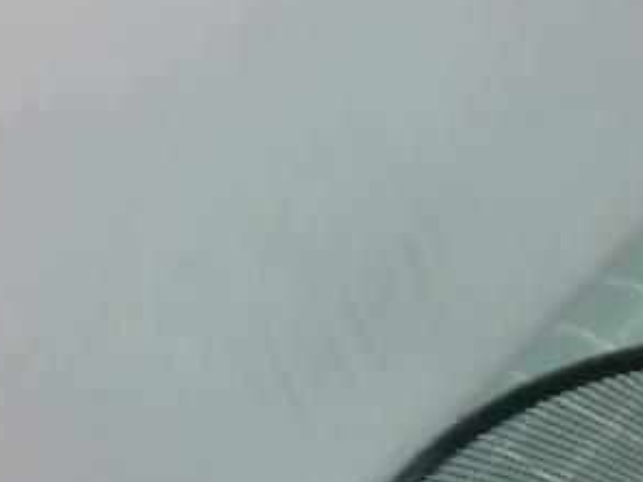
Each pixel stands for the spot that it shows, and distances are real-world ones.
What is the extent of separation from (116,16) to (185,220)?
3.98 inches

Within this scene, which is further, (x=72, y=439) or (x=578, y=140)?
(x=578, y=140)

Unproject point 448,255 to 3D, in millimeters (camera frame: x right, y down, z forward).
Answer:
(67, 8, 694)

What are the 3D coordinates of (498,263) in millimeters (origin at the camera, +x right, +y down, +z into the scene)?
(97, 13, 726)

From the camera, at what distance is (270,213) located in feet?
1.962

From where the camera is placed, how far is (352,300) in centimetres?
65.6

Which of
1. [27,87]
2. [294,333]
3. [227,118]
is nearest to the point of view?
[27,87]

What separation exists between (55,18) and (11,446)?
18.5cm

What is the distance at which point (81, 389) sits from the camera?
0.563 metres

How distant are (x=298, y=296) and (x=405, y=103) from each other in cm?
10.5

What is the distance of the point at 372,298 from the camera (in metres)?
0.666

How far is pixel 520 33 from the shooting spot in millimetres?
666

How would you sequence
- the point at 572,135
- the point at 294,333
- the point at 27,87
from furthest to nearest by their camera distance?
the point at 572,135 → the point at 294,333 → the point at 27,87

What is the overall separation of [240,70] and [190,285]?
0.321 feet

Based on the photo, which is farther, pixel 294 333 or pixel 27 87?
pixel 294 333

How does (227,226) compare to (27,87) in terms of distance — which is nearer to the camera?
(27,87)

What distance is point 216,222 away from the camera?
22.75 inches

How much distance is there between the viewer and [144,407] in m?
0.591

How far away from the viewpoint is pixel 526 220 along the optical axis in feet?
2.384

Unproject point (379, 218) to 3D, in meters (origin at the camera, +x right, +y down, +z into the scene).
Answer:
(0.028, -0.011, 0.647)

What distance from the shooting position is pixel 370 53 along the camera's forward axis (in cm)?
60.3

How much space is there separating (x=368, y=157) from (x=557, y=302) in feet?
0.675

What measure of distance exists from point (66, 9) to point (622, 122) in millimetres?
376
